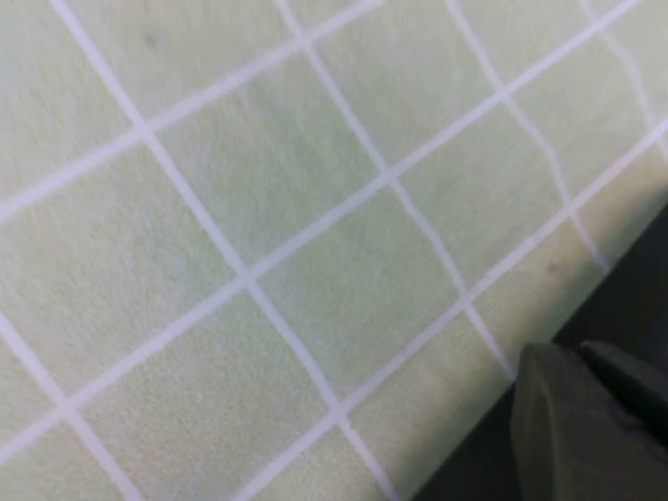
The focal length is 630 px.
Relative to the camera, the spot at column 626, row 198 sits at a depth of 20 cm.
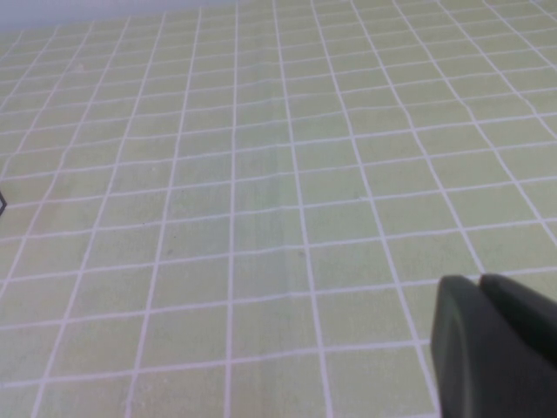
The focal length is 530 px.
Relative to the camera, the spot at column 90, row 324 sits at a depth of 31 cm.
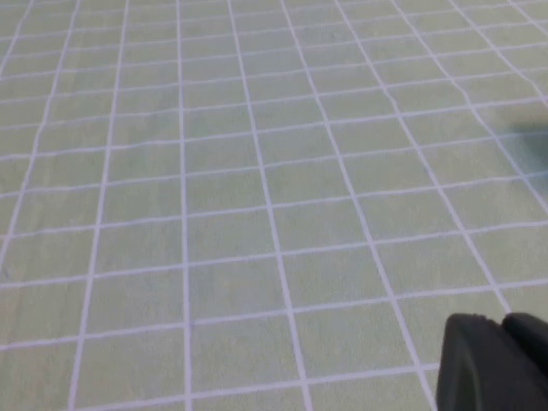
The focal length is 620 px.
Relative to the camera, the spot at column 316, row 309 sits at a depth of 31 cm.
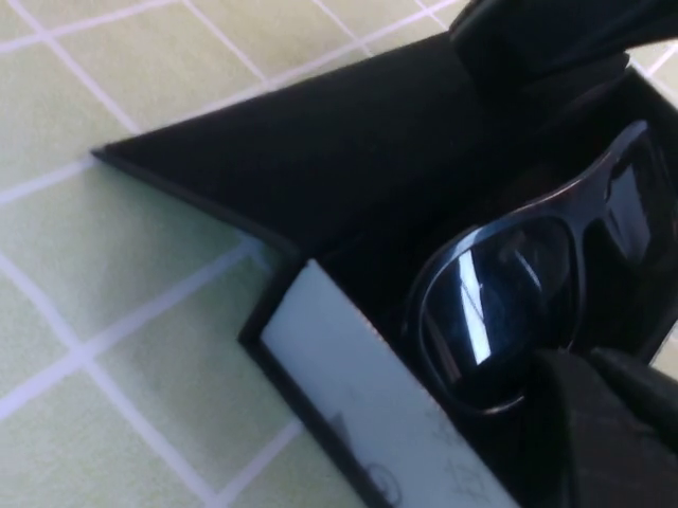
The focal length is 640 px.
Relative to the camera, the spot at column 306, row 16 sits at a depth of 22 cm.
